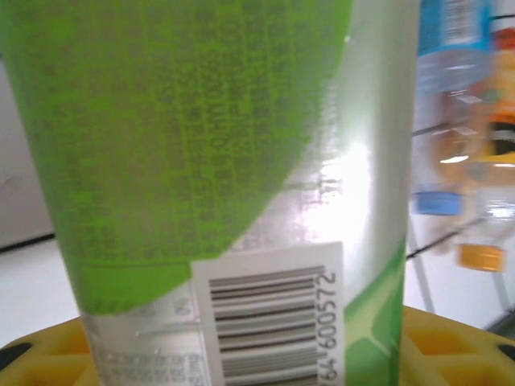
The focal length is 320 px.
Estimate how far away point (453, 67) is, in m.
0.229
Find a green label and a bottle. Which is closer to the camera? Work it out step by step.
Green label: pixel (170, 112), depth ≈ 4.8 cm
Bottle: pixel (491, 216), depth ≈ 25.4 cm
Depths: 4.8 < 25.4
Closer to the camera: green label
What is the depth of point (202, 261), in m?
0.052
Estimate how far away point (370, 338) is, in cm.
5.5
